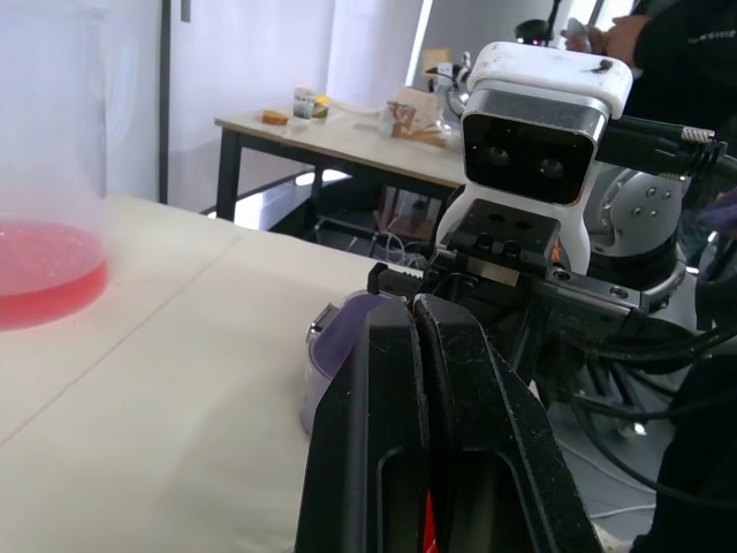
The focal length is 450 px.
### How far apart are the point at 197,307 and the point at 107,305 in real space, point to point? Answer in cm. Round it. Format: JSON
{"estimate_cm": 8}

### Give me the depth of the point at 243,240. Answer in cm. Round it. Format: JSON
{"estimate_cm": 64}

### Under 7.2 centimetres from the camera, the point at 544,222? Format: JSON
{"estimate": false}

